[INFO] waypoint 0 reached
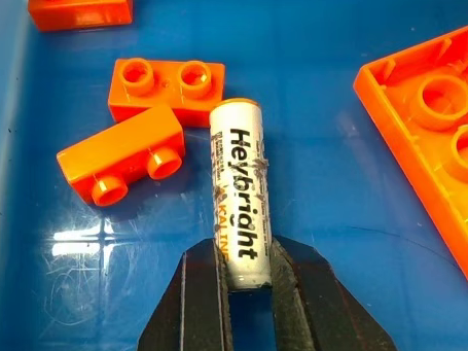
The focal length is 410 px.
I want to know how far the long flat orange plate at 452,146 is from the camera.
Approx. 102 millimetres.
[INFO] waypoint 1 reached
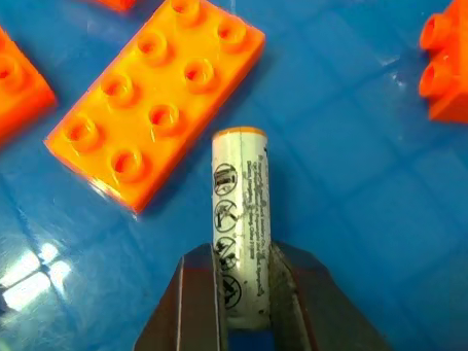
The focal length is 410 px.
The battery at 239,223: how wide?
Approx. 13 millimetres.
